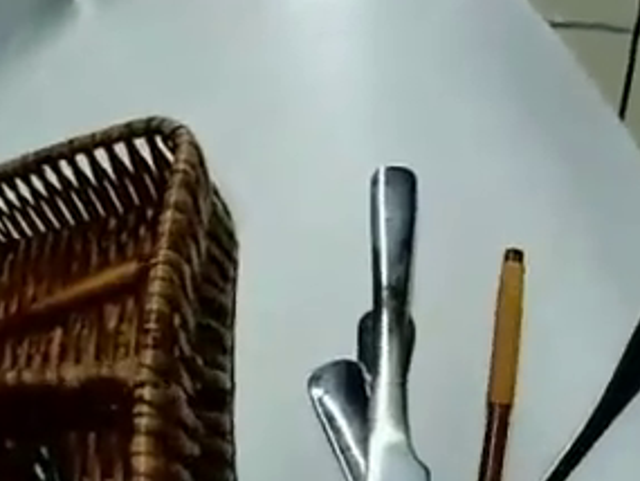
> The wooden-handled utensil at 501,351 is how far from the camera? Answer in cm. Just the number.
13.9
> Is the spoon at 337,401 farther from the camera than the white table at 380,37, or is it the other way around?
white table
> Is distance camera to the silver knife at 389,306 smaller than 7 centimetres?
no
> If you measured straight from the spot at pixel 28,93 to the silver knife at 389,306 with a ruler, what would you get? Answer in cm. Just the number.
35.8
